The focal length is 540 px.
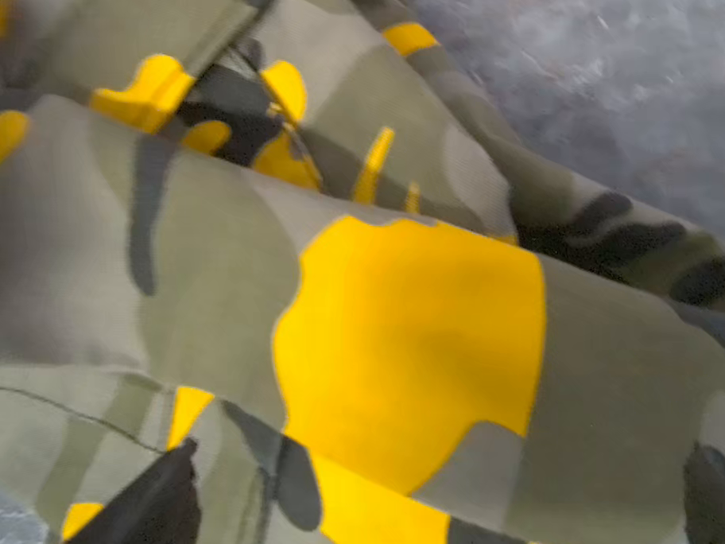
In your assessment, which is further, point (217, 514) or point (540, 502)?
point (217, 514)

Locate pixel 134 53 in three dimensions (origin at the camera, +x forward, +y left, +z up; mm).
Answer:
(192, 79, 73)

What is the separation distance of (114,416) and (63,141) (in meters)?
0.100

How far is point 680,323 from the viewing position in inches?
5.07

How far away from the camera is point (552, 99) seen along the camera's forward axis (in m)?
0.193

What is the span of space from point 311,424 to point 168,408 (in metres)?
0.073

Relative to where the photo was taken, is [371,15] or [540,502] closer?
[540,502]

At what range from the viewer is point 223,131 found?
0.197 meters

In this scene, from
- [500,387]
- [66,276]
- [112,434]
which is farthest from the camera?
[112,434]

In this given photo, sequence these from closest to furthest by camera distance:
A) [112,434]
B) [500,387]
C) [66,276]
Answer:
[500,387], [66,276], [112,434]

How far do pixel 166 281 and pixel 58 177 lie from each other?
0.043 m

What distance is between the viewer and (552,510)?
13.9 centimetres

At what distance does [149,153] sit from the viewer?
17.0 centimetres

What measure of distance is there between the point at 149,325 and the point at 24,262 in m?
0.038

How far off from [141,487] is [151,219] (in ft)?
0.301

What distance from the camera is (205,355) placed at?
173mm

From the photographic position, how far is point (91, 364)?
190 mm

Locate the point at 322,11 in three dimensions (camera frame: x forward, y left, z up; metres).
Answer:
(0.172, 0.013, 0.083)

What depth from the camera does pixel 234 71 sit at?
189 mm

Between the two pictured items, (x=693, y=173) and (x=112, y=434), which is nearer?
(x=693, y=173)

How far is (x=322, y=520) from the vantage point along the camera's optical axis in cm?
17.4

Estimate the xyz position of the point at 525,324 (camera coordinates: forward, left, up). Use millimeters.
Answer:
(135, -42, -12)

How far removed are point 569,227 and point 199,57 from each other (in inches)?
5.41
